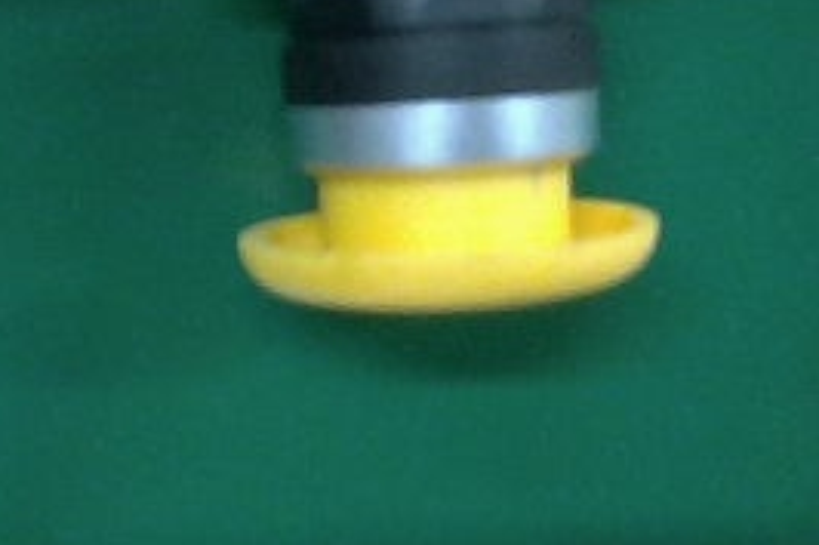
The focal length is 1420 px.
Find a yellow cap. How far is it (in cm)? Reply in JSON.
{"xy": [460, 238], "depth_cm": 12.9}
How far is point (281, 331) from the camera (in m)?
0.151
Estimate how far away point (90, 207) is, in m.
0.147
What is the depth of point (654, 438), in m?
0.157
